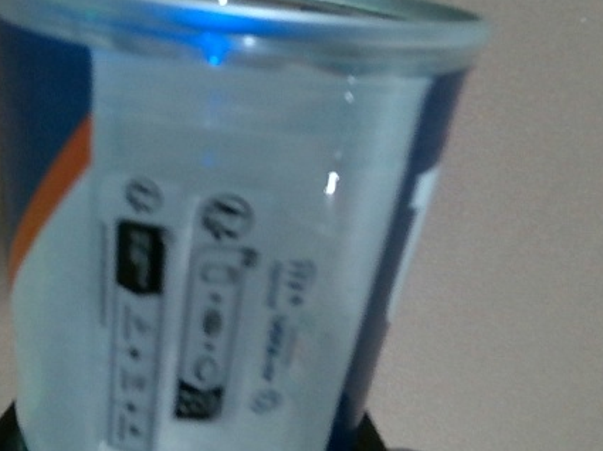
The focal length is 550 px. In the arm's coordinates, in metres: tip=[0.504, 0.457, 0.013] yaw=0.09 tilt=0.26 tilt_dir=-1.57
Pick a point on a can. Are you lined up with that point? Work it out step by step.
Can: at (223, 135)
Where the gripper would land: (192, 362)
Error right in the picture ≈ 0.013 m
Error up in the picture ≈ 0.096 m
Picture right, in the arm's axes = (cos(yaw), sin(yaw)) = (cos(0.09), sin(0.09)) = (0.996, 0.090)
Picture up, in the arm's axes = (-sin(yaw), cos(yaw)) = (-0.090, 0.996)
Move = error right × picture right + error up × picture up = 0.013 × (0.996, 0.090) + 0.096 × (-0.090, 0.996) = (0.004, 0.097) m
New position = tip + move = (0.504, 0.457) + (0.004, 0.097) = (0.508, 0.554) m
Length of the move = √(0.004² + 0.097²) = 0.097 m
Lined up (within 0.02 m)? 0.097 ≥ 0.02, so no
